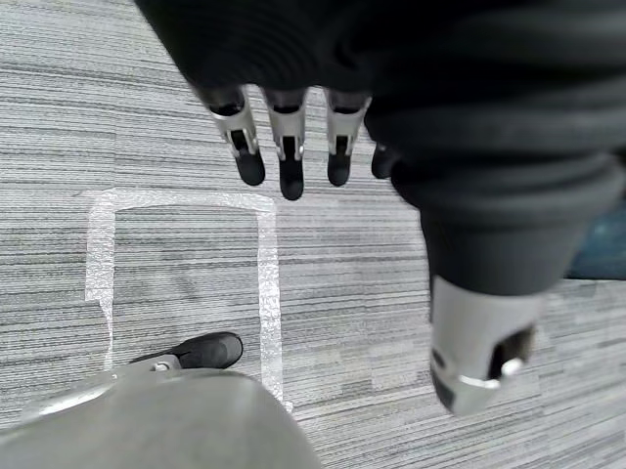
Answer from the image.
Is point [34, 285] nearer to the camera than point [610, 327], or the other way round? Format: JSON

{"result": "point [34, 285]"}

Point [376, 115] vs point [265, 200]: is the first one nearer the camera? Format: JSON

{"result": true}

depth of point [310, 238]
Give it in m. Format: JSON

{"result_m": 0.609}

